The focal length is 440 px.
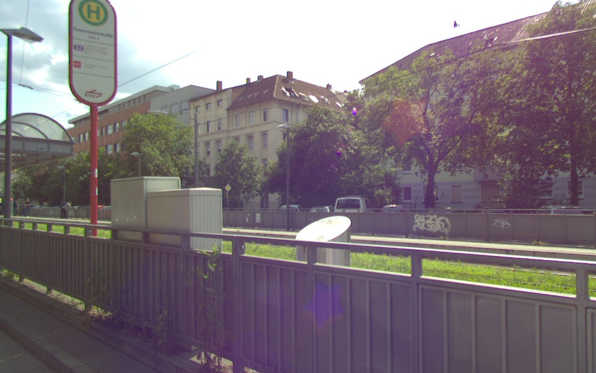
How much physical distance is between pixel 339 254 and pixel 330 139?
2119 cm

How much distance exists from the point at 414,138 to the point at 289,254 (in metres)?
16.0

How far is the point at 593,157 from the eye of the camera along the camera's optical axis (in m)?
24.9

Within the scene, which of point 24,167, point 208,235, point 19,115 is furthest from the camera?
point 24,167

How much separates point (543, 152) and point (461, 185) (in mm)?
18925

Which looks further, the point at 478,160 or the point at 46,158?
the point at 478,160

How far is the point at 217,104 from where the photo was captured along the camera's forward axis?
233 ft

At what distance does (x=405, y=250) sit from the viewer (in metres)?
12.4

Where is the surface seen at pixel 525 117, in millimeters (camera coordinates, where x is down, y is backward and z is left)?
(-3265, -21198, -11142)

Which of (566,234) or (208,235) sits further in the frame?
(566,234)

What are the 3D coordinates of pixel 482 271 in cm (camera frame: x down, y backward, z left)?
(168, -887, -379)

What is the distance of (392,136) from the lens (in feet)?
86.4

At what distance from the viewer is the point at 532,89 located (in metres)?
22.2

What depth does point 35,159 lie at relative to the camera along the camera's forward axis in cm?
1088

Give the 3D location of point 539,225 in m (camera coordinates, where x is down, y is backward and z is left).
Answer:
(1.07, -12.08, -6.76)

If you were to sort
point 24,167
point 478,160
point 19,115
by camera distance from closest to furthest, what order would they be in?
point 19,115 → point 24,167 → point 478,160

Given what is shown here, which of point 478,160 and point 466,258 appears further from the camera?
point 478,160

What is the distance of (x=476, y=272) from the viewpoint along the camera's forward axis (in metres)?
8.88

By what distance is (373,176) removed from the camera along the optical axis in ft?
107

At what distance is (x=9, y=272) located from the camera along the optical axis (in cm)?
753

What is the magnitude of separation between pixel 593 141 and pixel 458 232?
11551 millimetres

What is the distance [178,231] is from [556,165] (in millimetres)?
26983

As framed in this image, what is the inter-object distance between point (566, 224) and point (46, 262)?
11973 mm
